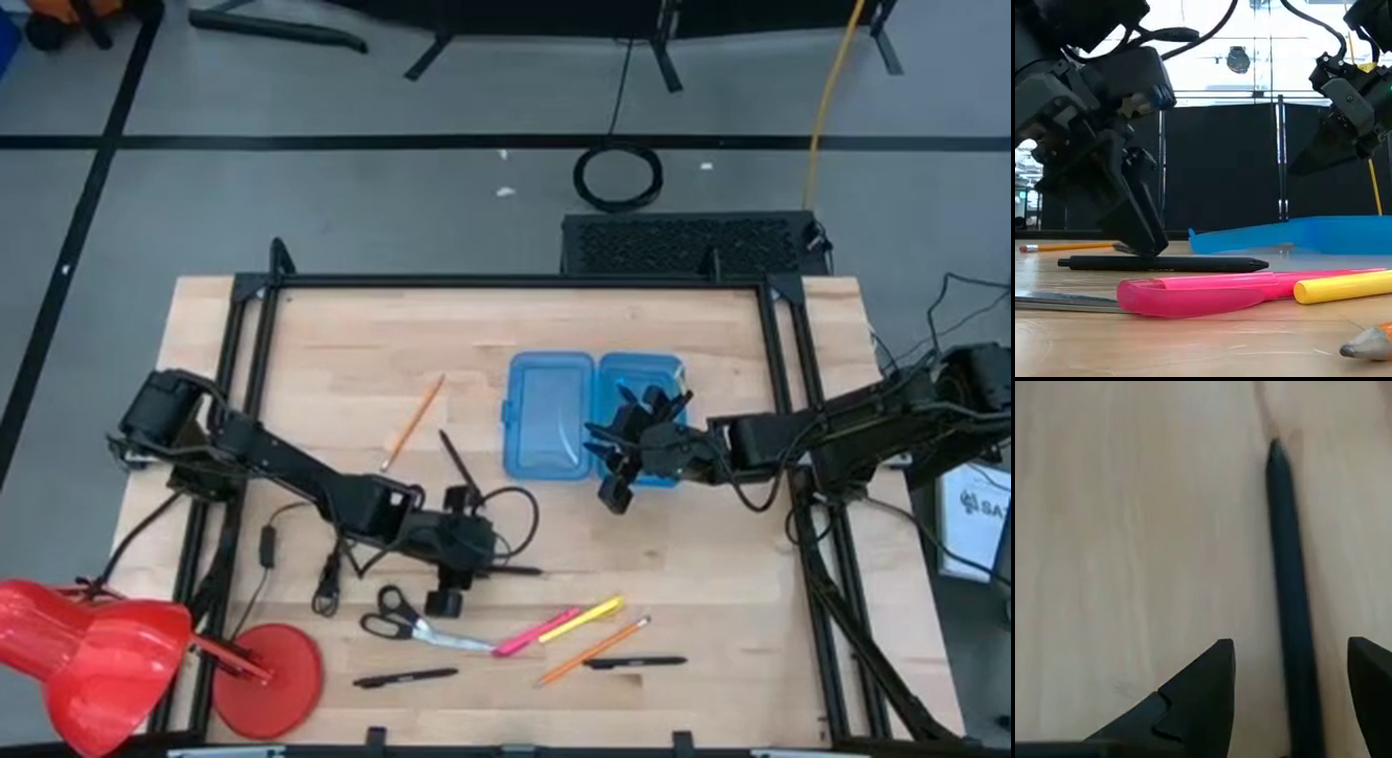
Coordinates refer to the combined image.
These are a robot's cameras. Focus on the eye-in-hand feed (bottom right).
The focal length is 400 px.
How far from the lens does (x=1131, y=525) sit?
0.133 m

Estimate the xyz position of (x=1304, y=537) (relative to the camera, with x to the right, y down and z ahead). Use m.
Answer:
(0.032, -0.010, 0.125)

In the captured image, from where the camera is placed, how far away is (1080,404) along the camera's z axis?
15.2cm

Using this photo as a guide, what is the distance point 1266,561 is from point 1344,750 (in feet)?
0.192

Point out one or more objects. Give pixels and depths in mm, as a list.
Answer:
- table (1062, 551): 133 mm

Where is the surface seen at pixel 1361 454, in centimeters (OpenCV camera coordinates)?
(5.4, -3.9, 13.3)

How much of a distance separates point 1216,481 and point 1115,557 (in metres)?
0.041

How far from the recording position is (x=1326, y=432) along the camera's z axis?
0.137 m

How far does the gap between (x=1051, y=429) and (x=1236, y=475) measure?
68 millimetres

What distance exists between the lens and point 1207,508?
0.435ft

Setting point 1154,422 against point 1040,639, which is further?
point 1154,422

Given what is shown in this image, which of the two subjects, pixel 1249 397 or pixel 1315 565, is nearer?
pixel 1315 565

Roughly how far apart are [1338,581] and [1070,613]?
0.082 m

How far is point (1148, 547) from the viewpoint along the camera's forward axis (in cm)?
13.0

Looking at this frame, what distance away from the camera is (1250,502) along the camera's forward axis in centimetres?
13.1

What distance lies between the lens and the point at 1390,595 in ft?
0.381

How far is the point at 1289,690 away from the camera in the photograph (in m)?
0.110
